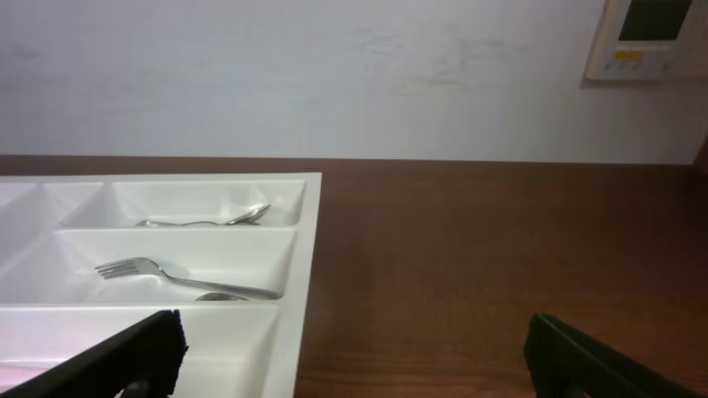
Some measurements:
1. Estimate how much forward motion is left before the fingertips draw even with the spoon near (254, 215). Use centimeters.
32.8 cm
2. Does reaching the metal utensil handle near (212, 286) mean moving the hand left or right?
Left
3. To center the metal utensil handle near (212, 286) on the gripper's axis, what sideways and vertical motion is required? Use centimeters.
Left: 13.3 cm; down: 14.9 cm
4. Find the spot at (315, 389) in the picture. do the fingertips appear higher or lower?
Higher
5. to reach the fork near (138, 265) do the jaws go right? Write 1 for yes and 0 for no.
0
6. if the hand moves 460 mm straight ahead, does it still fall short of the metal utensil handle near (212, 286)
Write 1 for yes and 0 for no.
0
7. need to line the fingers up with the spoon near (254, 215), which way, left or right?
Left
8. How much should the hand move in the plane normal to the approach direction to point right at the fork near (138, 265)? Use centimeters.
Left: 21.5 cm; down: 14.0 cm
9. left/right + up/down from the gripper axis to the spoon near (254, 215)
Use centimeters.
Left: 12.2 cm; down: 13.5 cm
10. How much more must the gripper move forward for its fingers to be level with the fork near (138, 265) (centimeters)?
22.4 cm
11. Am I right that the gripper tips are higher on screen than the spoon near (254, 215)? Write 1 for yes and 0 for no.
0
